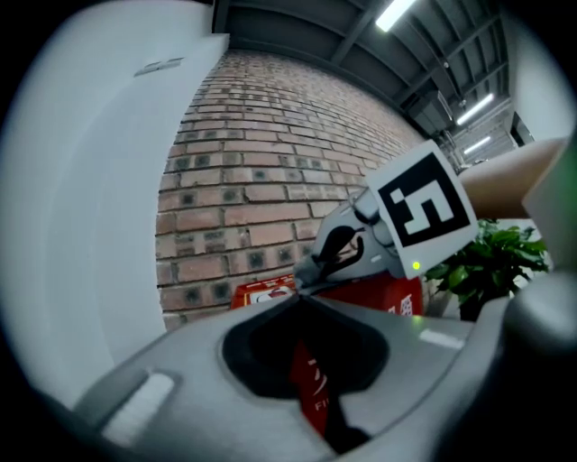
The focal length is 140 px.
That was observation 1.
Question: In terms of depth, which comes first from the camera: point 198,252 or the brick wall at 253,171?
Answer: Point 198,252

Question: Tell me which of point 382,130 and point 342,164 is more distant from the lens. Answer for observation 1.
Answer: Point 382,130

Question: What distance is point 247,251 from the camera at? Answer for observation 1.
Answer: 31.5 centimetres

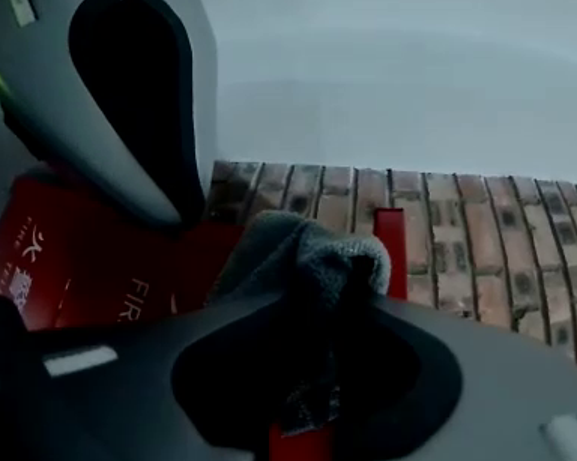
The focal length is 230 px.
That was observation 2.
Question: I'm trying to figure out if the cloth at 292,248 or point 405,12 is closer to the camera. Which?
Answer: The cloth at 292,248

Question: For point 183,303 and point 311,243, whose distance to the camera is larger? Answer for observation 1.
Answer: Point 311,243

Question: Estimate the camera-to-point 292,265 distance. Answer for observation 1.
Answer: 34.2 centimetres

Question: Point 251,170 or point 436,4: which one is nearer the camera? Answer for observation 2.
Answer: Point 436,4

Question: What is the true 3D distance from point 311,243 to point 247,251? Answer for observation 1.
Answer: 17.2 centimetres

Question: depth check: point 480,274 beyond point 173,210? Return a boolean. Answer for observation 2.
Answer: True

